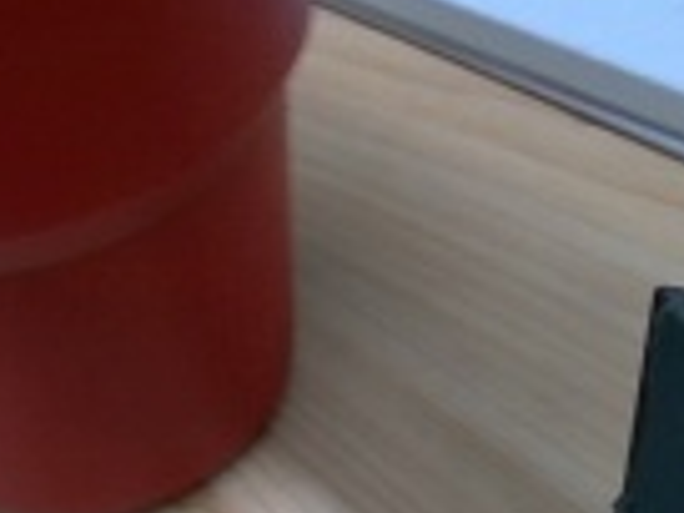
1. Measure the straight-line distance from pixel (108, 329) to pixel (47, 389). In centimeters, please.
1.3
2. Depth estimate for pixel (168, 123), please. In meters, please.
0.113
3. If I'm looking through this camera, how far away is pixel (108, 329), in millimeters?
133
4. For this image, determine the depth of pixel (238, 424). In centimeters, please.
16.8
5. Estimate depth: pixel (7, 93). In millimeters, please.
100
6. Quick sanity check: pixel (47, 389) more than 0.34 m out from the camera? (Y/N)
N
